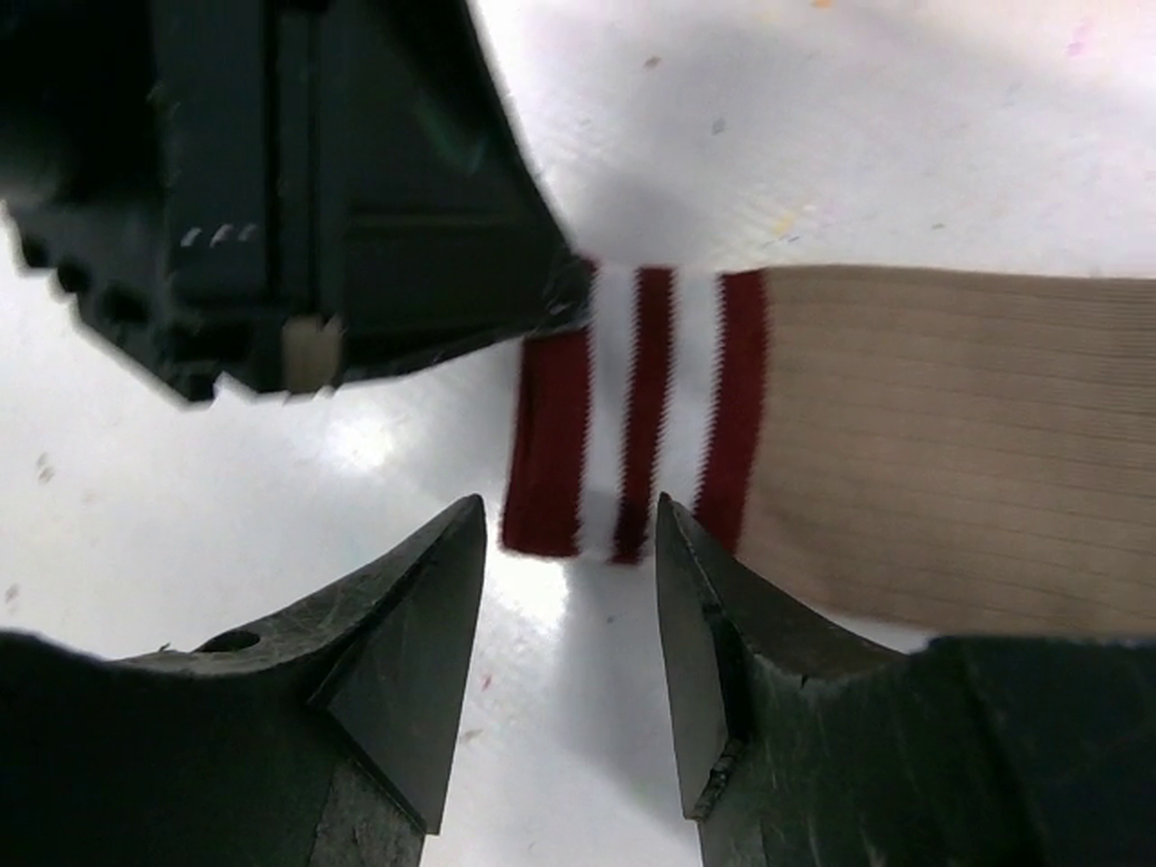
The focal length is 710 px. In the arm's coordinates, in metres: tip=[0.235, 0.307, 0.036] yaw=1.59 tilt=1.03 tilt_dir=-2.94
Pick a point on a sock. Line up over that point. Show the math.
Sock: at (922, 447)
Going straight down, the gripper lands at: (602, 518)
Offset right in the picture ~ 0.073 m
Offset up in the picture ~ 0.017 m
Picture right, in the arm's axes = (cos(yaw), sin(yaw)) = (cos(1.59), sin(1.59)) = (-0.019, 1.000)
Picture up, in the arm's axes = (-sin(yaw), cos(yaw)) = (-1.000, -0.019)
Move = offset right * picture right + offset up * picture up = 0.073 * (-0.019, 1.000) + 0.017 * (-1.000, -0.019) = (-0.018, 0.073) m
Goal = tip + move = (0.235, 0.307) + (-0.018, 0.073) = (0.217, 0.380) m
Distance to move = sqrt((-0.018)**2 + 0.073**2) = 0.075 m
Lined up before moving (within 0.02 m)? 0.075 >= 0.02, so no
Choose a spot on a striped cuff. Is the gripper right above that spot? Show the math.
Striped cuff: at (640, 405)
Going straight down, the gripper lands at: (602, 518)
Offset right in the picture ~ 0.009 m
Offset up in the picture ~ 0.028 m
Picture right, in the arm's axes = (cos(yaw), sin(yaw)) = (cos(1.59), sin(1.59)) = (-0.019, 1.000)
Picture up, in the arm's axes = (-sin(yaw), cos(yaw)) = (-1.000, -0.019)
Move = offset right * picture right + offset up * picture up = 0.009 * (-0.019, 1.000) + 0.028 * (-1.000, -0.019) = (-0.028, 0.008) m
Goal = tip + move = (0.235, 0.307) + (-0.028, 0.008) = (0.207, 0.315) m
Distance to move = sqrt((-0.028)**2 + 0.008**2) = 0.029 m
Lined up (within 0.02 m)? 0.029 >= 0.02, so no
